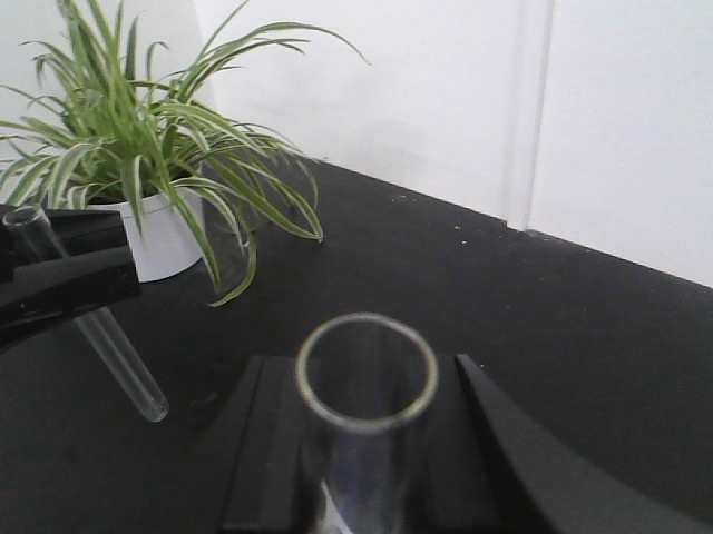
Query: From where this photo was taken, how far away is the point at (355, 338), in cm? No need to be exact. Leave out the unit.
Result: 10
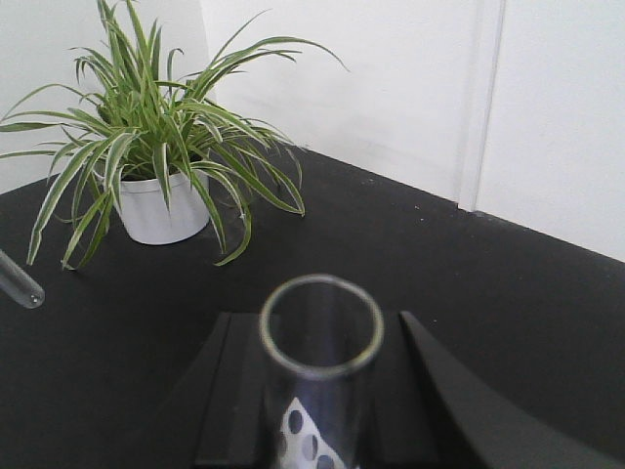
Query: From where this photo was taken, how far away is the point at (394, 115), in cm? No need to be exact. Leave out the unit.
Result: 88
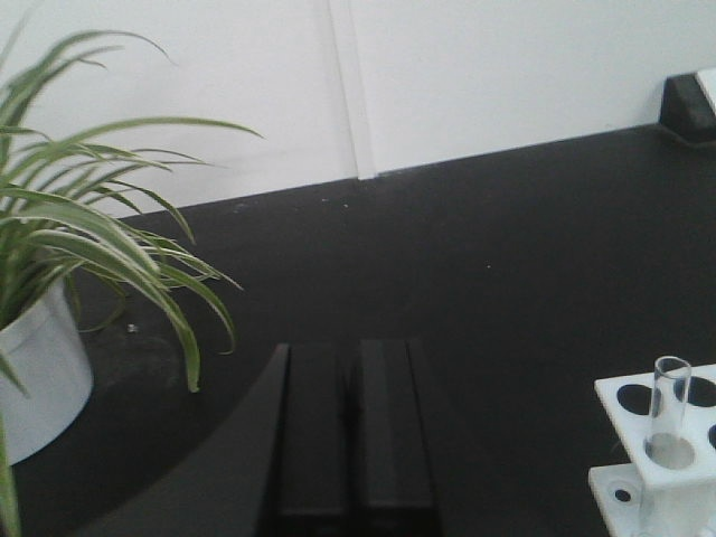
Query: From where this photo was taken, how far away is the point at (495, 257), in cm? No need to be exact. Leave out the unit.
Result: 60
